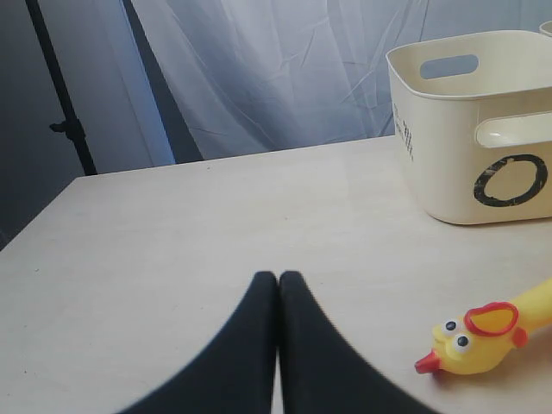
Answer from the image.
the spot at pixel x=29, y=47 depth value: 94.2 cm.
sensor-to-spot at pixel x=360, y=15 distance: 74.4 cm.
the spot at pixel x=40, y=160 camera distance: 108.4 cm.
sensor-to-spot at pixel x=71, y=341 distance: 39.7 cm.
distance from camera to the spot at pixel x=27, y=241: 57.9 cm.
extra camera distance the spot at pixel x=102, y=43 compared to the spot at pixel x=507, y=247: 59.4 cm.
the spot at pixel x=40, y=160 distance from the spot at pixel x=102, y=43: 33.9 cm.
